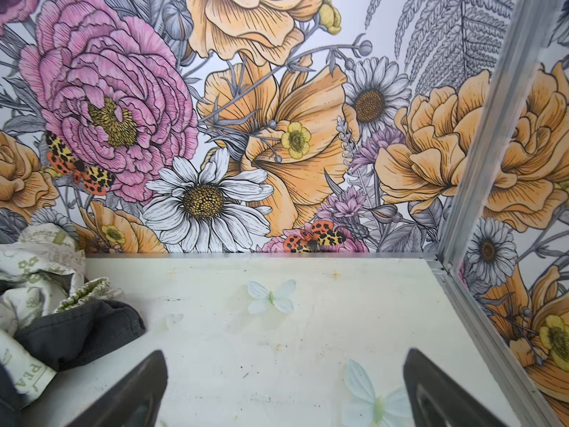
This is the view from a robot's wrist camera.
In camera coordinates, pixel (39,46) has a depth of 17.8 in.
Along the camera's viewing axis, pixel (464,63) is 15.9 in out.
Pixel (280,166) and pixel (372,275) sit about 11.5 in from each other.
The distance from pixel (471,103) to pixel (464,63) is 2.5 in.
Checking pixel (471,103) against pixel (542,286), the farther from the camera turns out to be pixel (471,103).
